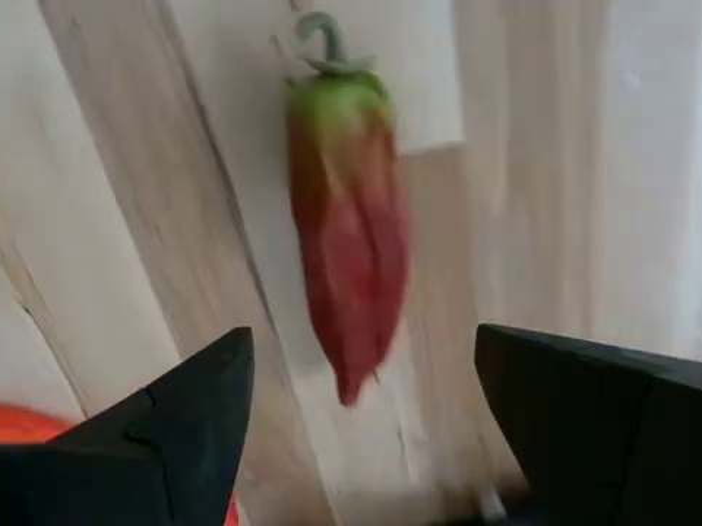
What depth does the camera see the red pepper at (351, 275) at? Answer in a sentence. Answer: Its depth is about 0.168 m.
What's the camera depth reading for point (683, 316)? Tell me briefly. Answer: 0.224 m from the camera.
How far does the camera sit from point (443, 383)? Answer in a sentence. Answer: The camera is 0.224 m from point (443, 383).
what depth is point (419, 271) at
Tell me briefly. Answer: Maybe 0.199 m.
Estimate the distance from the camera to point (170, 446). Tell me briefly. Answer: 0.060 m.
